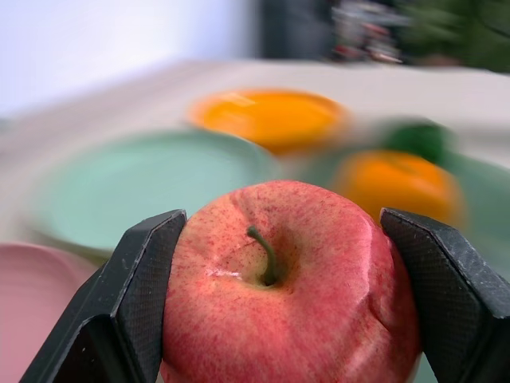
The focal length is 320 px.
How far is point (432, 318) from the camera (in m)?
0.069
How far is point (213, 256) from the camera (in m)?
0.086
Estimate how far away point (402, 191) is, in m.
0.175
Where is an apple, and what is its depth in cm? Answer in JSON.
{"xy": [289, 287], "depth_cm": 7.8}
